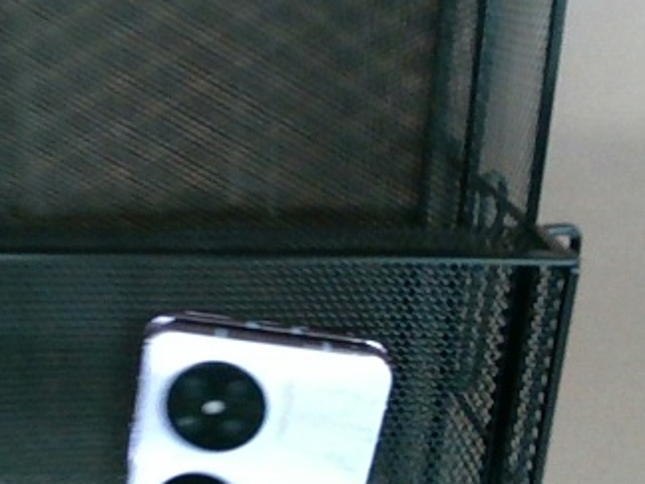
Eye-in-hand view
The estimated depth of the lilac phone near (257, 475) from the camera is 25 centimeters.
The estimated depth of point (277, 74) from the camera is 34 centimeters.
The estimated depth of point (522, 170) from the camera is 25 centimeters.
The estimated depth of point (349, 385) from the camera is 24 centimeters.
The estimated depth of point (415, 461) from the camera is 38 centimeters.
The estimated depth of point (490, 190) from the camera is 28 centimeters.
